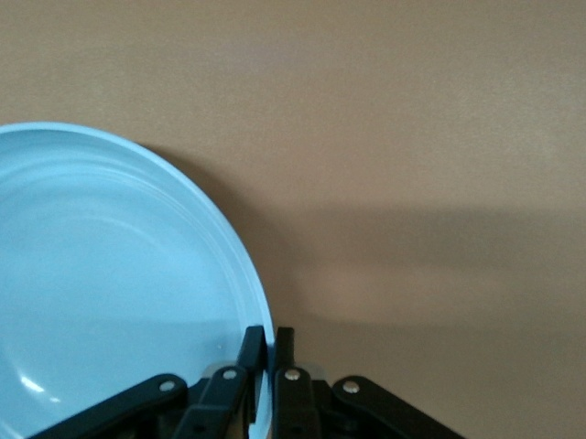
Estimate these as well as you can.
Where along the depth axis is the blue plate at pixel (110, 293), counting from the camera? Roughly is fine.
roughly 17cm
Camera-to-surface at (317, 410) range? Roughly is fine.
roughly 10cm
camera-to-surface at (404, 89) minus camera-to-surface at (355, 398)? Roughly is fine.
roughly 6cm
From where this photo was taken, how far away is the surface at (512, 309)? Roughly is fine.
roughly 18cm
